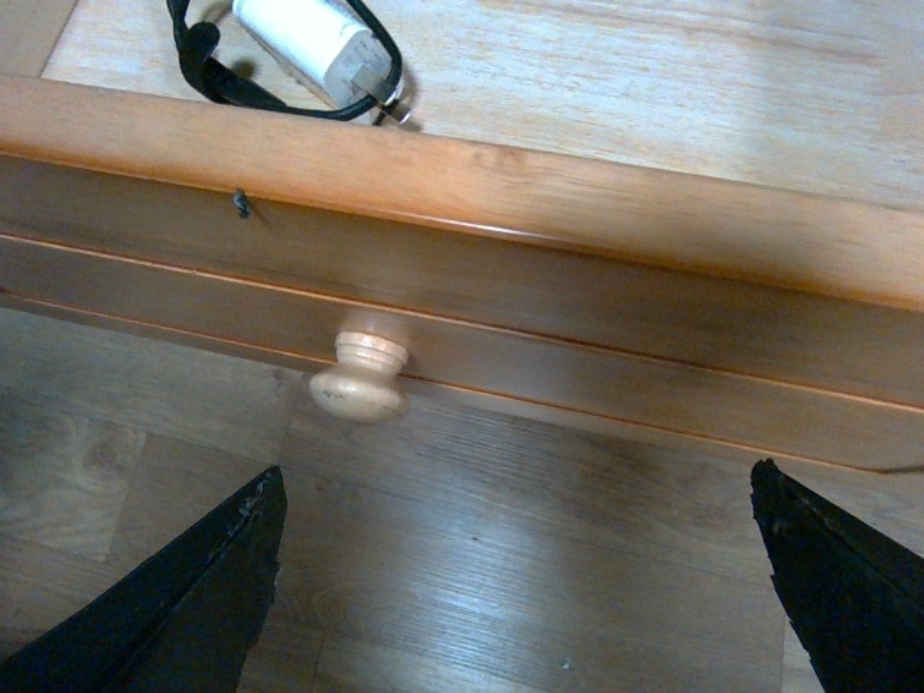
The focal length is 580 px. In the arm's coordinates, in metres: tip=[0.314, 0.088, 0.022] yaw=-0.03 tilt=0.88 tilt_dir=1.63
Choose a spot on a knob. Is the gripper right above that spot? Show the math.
Knob: pixel (358, 378)
Spot straight below the gripper: (516, 546)
Error right in the picture ≈ -0.035 m
Error up in the picture ≈ 0.026 m
Picture right, in the arm's axes = (cos(yaw), sin(yaw)) = (cos(-0.03), sin(-0.03)) = (1.000, -0.030)
Picture up, in the arm's axes = (-sin(yaw), cos(yaw)) = (0.030, 1.000)
Move = error right × picture right + error up × picture up = -0.035 × (1.000, -0.030) + 0.026 × (0.030, 1.000) = (-0.034, 0.027) m
Goal = tip + move = (0.314, 0.088) + (-0.034, 0.027) = (0.280, 0.115) m
Distance to move = √((-0.034)² + 0.027²) = 0.043 m
Lined up (within 0.02 m)? 0.043 ≥ 0.02, so no
